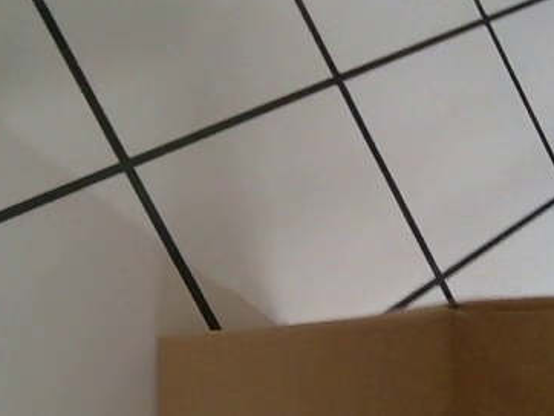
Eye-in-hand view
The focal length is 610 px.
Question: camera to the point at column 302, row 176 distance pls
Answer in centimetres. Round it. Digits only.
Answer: 25

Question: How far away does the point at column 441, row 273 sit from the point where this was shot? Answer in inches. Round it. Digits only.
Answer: 11

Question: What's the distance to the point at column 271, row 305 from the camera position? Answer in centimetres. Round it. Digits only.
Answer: 24

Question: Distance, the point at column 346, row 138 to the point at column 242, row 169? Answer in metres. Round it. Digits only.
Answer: 0.05

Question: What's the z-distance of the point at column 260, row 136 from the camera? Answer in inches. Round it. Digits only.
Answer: 10

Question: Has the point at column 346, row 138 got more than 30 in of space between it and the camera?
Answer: nope

